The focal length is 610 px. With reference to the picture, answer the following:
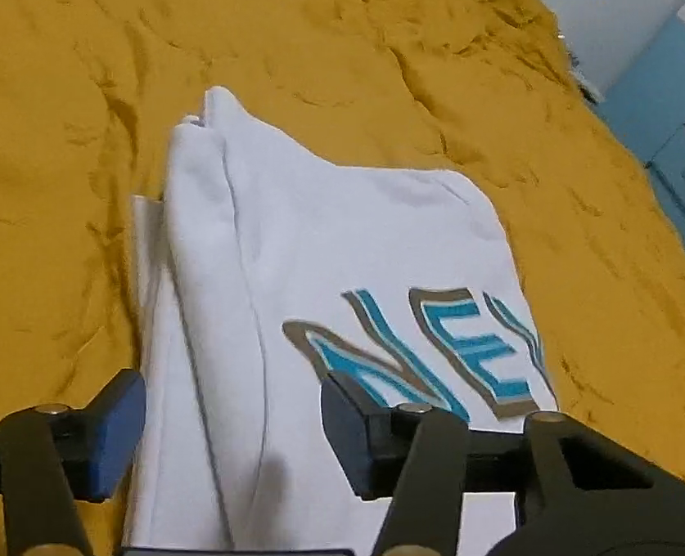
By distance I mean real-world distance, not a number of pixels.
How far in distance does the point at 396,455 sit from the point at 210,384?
102 mm

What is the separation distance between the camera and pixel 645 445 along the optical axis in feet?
1.35

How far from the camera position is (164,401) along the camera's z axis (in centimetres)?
19.0

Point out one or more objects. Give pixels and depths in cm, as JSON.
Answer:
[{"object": "folded white T-shirt", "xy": [362, 265], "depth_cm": 28.9}]

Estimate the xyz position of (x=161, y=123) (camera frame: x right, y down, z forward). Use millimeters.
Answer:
(-99, -86, 323)

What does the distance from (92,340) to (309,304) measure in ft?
0.28

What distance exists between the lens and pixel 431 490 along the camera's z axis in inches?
3.27

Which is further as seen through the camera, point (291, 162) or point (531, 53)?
point (531, 53)

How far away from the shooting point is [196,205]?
233 mm

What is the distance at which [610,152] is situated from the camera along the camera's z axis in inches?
40.30

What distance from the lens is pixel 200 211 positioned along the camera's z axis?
0.23 metres

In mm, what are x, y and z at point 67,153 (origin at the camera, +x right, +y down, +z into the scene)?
(-127, -58, 261)

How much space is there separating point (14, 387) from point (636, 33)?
8.185 feet

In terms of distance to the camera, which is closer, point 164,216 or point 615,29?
point 164,216

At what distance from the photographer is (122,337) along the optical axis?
0.730ft

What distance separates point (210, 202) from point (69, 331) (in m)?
0.07

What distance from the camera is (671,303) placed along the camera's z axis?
2.070 feet

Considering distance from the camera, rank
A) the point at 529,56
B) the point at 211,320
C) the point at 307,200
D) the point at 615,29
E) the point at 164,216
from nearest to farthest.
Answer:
the point at 211,320 → the point at 164,216 → the point at 307,200 → the point at 529,56 → the point at 615,29
